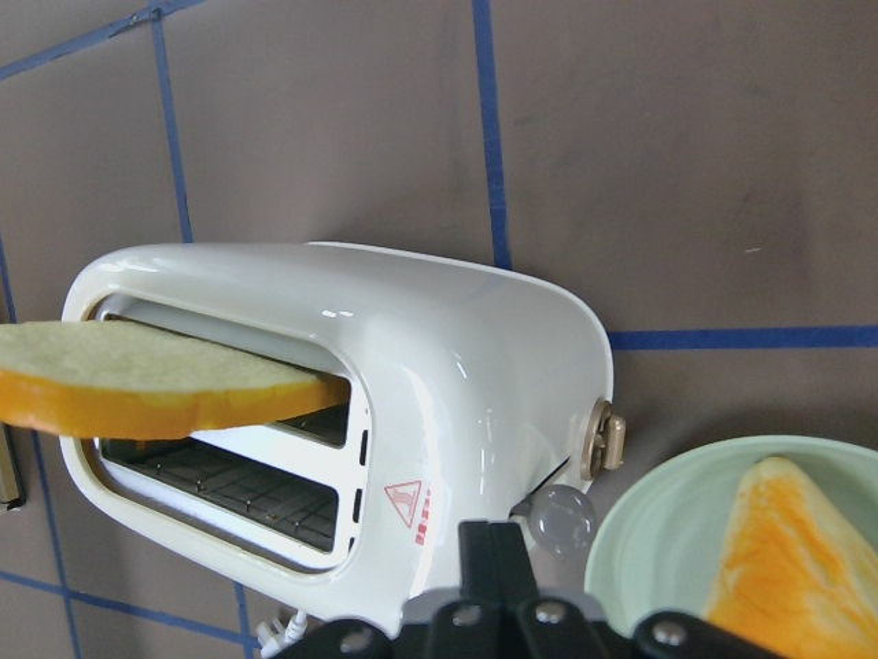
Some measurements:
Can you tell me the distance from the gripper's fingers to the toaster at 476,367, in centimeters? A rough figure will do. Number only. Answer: 7
